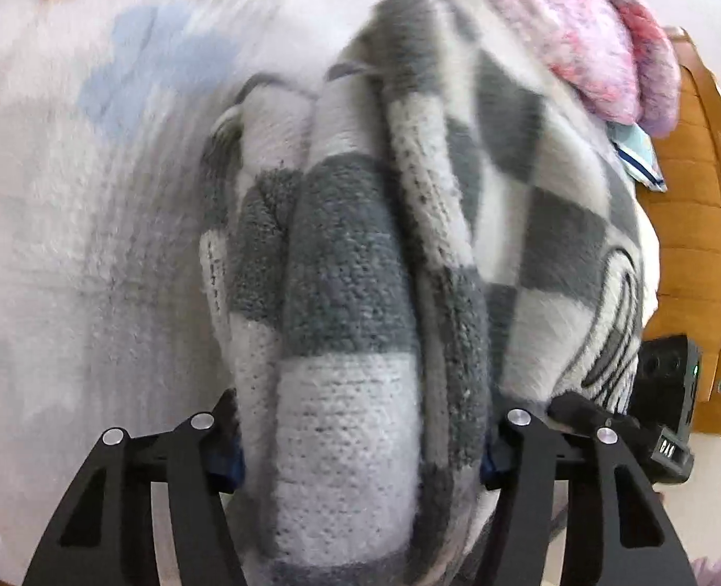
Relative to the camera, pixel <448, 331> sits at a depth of 7 cm.
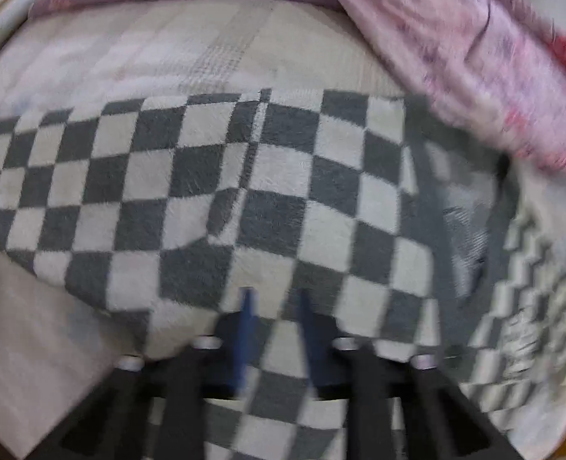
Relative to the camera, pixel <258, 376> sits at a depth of 18 cm.
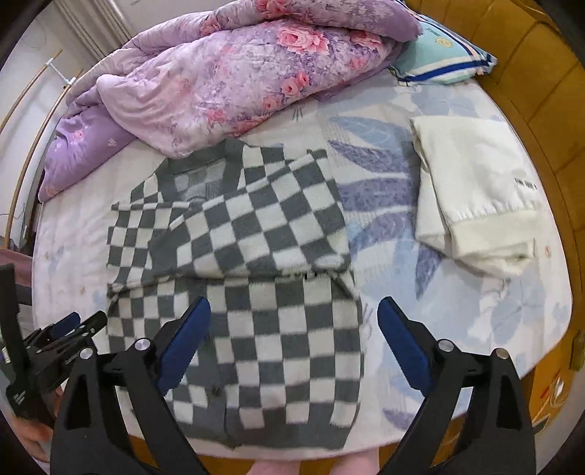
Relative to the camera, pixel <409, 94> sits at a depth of 46 cm.
